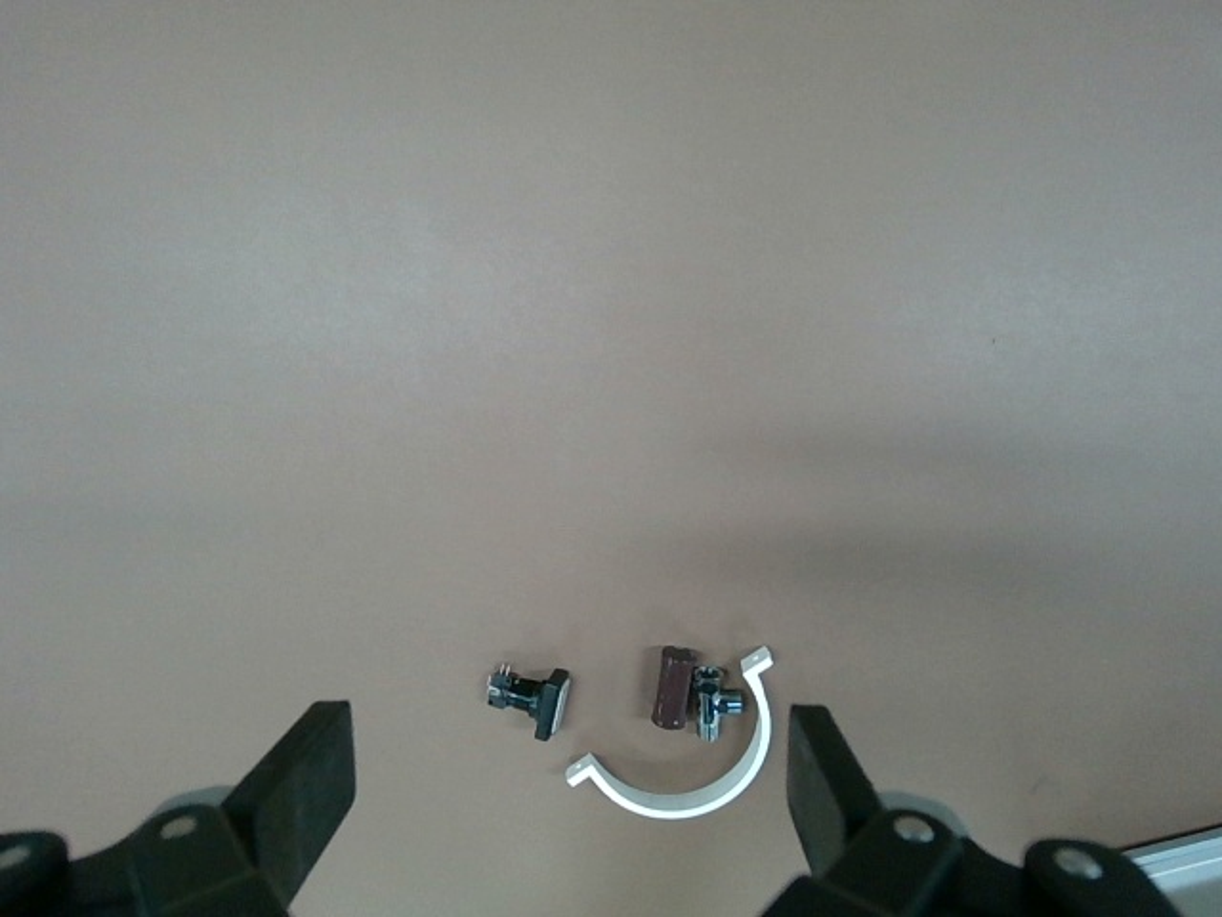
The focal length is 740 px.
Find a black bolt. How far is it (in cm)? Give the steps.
Location: (533, 698)
Opposite edges: (488, 700), (564, 705)
Apparent span = √((564 − 488)² + (705 − 700)²) = 76 px
True span ≈ 6.4 cm
Distance from the camera = focal length × true span ÷ apparent span = 740 × 6.4 ÷ 76 = 62.3 cm
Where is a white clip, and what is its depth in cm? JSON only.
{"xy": [667, 805], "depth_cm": 62.1}
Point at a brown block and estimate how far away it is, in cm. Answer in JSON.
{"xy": [667, 688], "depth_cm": 60.1}
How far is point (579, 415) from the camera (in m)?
0.588
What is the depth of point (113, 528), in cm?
60.1
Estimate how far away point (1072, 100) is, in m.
0.554
